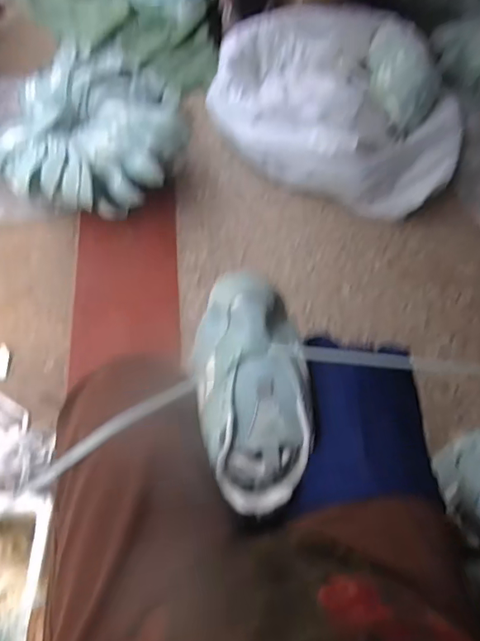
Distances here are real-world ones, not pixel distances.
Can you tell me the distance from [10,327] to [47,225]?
0.807ft

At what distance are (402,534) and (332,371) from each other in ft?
0.543

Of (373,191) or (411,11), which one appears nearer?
(373,191)

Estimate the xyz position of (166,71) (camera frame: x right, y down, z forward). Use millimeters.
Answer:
(-201, -678, 1324)

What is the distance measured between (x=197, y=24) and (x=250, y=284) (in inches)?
47.96

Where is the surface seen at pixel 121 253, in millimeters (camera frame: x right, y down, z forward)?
(-260, -146, 1055)

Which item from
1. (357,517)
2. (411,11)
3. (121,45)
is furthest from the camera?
(411,11)

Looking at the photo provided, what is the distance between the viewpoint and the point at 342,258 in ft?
3.600

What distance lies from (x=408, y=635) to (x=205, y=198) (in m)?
1.001

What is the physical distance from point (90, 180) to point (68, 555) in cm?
76.2

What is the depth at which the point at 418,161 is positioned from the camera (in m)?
1.151

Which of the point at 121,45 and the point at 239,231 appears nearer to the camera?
the point at 239,231

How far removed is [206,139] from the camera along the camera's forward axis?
126.4 centimetres

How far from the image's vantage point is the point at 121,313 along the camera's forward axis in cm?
99.3

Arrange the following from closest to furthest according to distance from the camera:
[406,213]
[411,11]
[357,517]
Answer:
[357,517], [406,213], [411,11]

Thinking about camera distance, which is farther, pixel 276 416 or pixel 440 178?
pixel 440 178

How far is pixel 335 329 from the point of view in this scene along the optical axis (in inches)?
40.88

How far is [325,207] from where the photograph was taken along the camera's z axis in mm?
1167

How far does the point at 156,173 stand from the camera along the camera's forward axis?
39.94 inches

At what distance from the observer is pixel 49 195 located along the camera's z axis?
3.231 feet

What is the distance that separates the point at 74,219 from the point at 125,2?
805mm

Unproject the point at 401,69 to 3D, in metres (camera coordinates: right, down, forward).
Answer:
(0.367, -0.569, 1.107)

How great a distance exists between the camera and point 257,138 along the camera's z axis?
1.143 metres
